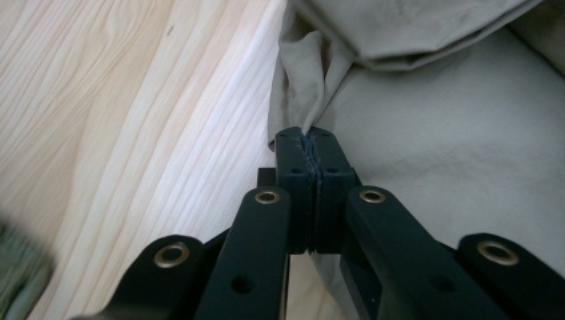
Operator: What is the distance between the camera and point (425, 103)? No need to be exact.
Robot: Along the camera's viewing axis, point (425, 103) is 108 mm out.
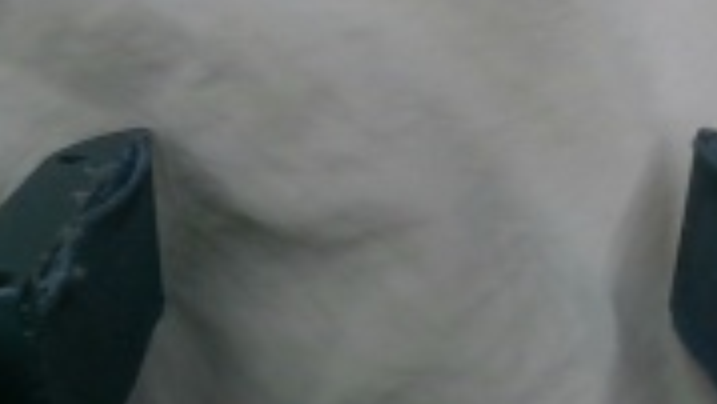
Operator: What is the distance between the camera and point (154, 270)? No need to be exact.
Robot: Along the camera's viewing axis, point (154, 270) is 96 mm out.
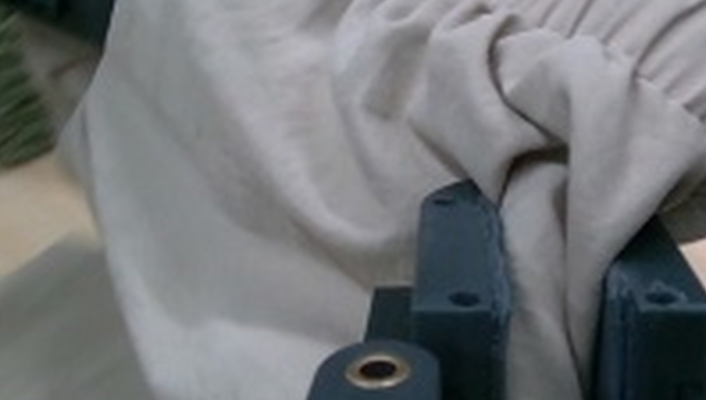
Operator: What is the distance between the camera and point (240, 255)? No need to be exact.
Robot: Along the camera's viewing axis, point (240, 255) is 139 mm out.
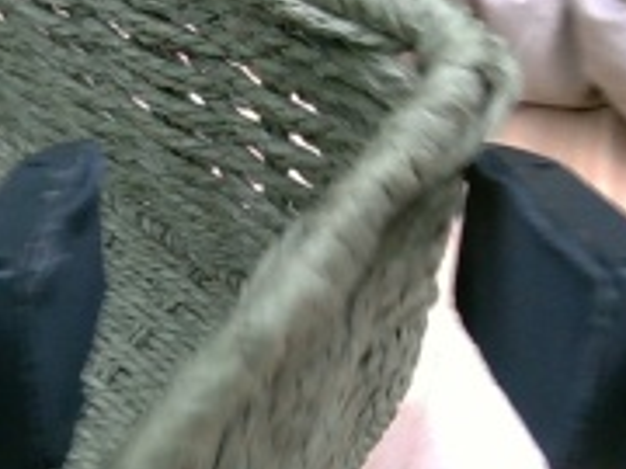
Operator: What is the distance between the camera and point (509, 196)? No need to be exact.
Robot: Along the camera's viewing axis, point (509, 196) is 97 mm out.
